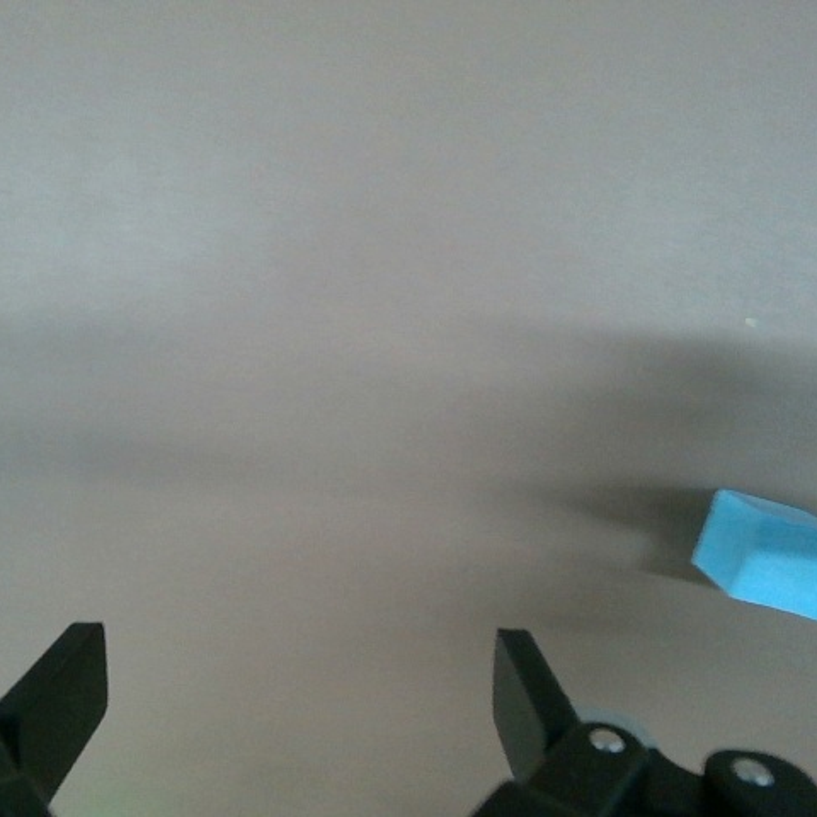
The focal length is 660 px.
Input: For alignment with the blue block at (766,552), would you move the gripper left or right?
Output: I'm going with right.
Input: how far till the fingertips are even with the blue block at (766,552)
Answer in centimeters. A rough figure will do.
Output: Close to 23 cm.
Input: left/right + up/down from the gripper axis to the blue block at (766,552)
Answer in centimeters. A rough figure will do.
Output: It's 27 cm right and 4 cm down.
